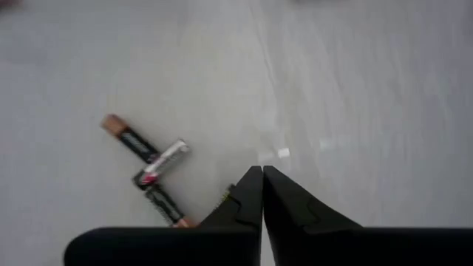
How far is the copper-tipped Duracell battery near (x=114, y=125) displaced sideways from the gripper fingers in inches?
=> left 4.2 inches
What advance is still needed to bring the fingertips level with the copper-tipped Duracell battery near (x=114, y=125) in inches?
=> 3.1 inches
